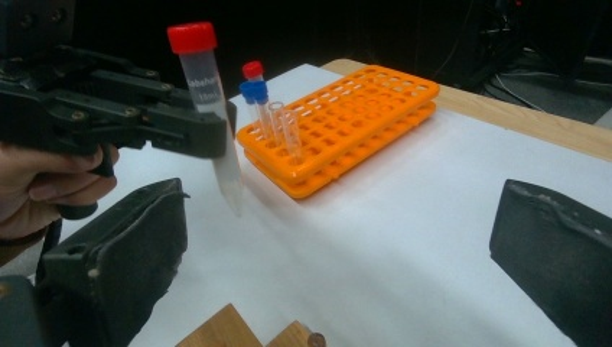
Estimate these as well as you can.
[request] Tell me the distance from the camera to the orange rack at [345, 123]. (in inches) A rough figure will do.
[reply] 14in
[request] Which one's further back, pixel [332, 78] or pixel [77, 75]?
[reply] pixel [332, 78]
[request] How far does pixel [191, 136] lie from the point of view of this shot? (in inches) A rough figure will do.
[reply] 6in
[request] Distance, pixel [77, 75] to the orange rack at [345, 123]? (in inches) A rough figure will do.
[reply] 10in
